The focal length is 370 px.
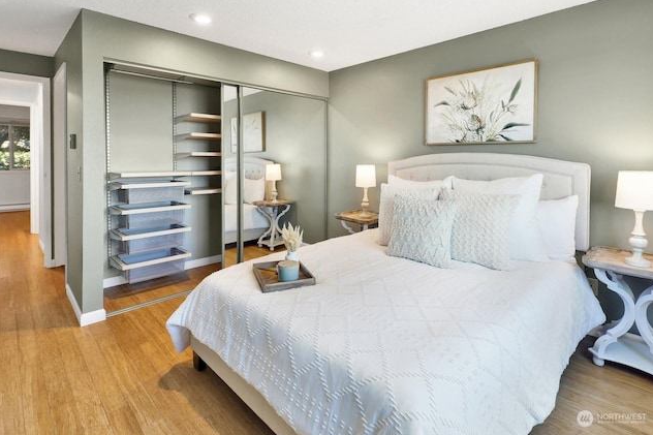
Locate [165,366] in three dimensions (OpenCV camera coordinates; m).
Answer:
(-1.02, 0.94, 2.36)

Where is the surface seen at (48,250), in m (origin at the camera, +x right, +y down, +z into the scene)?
(-3.28, 0.39, 4.40)

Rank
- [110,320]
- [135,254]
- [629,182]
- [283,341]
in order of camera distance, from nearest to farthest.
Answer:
[283,341] < [629,182] < [110,320] < [135,254]

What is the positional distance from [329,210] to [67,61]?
119 inches

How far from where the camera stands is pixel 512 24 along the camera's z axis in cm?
302

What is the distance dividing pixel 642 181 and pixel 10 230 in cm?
865

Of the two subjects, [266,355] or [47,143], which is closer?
[266,355]

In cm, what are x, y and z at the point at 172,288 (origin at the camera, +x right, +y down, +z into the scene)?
(-154, 71, 371)

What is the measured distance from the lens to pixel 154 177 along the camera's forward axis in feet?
12.2

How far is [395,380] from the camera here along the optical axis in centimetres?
119

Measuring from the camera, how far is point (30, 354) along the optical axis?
98.1 inches

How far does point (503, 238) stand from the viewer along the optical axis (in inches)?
91.2

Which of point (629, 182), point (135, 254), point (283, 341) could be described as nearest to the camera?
point (283, 341)

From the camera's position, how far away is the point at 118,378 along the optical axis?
2.23 metres

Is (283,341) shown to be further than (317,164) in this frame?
No

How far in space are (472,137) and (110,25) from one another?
3.10 meters

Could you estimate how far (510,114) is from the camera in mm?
3070

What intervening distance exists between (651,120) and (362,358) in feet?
8.43

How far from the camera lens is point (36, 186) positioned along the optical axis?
626 cm

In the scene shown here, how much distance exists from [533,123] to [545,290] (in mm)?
1569

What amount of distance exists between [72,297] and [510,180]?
3.75 meters

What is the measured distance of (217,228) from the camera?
402 cm

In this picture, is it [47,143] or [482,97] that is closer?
[482,97]
